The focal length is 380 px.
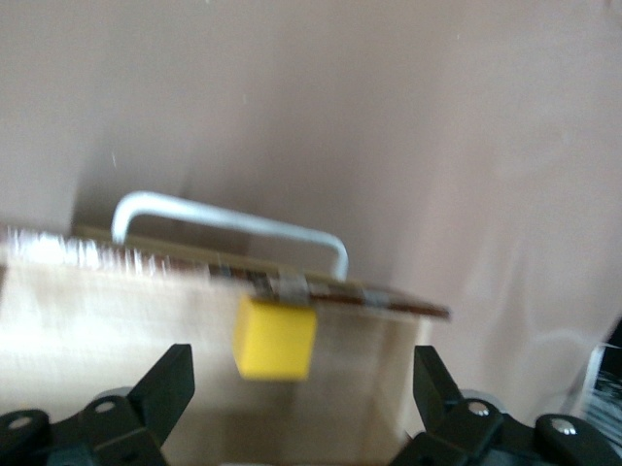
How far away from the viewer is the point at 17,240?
20.2 cm

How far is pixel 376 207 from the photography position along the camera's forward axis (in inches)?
18.30

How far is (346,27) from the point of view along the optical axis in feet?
1.401

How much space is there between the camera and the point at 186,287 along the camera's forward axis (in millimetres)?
314

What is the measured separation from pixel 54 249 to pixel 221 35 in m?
0.283

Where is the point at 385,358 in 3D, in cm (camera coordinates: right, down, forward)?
(6.8, 11.6, 35.8)

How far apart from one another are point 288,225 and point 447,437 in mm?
352

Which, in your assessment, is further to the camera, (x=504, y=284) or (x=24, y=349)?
(x=504, y=284)

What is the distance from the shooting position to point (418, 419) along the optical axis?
0.505 m

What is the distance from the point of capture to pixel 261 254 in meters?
0.425

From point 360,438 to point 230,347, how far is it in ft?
0.541

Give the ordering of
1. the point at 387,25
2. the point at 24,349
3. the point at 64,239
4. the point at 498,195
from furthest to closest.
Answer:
the point at 498,195, the point at 387,25, the point at 24,349, the point at 64,239

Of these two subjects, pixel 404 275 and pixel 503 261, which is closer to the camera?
pixel 404 275

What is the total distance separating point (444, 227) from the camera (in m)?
0.499

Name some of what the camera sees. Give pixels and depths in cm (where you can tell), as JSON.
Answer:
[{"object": "handle", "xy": [234, 218]}, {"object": "yellow block", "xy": [277, 336], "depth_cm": 27.2}]

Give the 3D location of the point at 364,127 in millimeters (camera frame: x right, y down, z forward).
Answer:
(61, -131, 449)

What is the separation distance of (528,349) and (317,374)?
1.284ft

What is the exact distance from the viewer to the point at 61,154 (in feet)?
1.159
